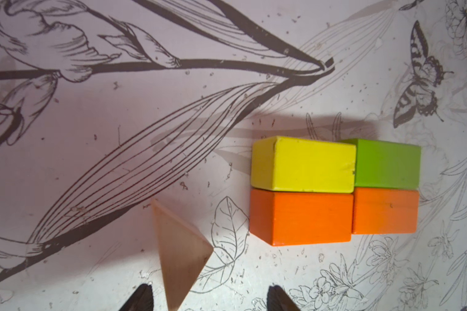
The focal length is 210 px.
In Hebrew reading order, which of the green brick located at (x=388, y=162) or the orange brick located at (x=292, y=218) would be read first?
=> the green brick
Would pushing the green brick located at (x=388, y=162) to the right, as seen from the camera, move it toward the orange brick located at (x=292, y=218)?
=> no
